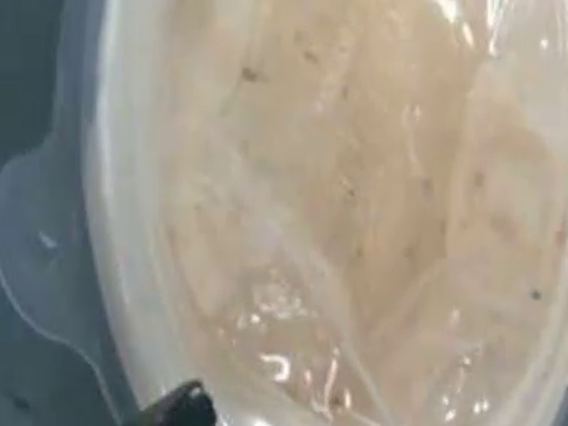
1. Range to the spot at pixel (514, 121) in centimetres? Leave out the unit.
23.0
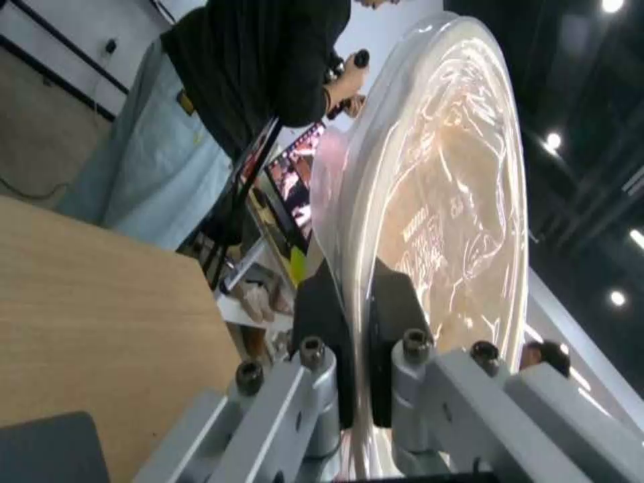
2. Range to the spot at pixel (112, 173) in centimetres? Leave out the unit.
95.3
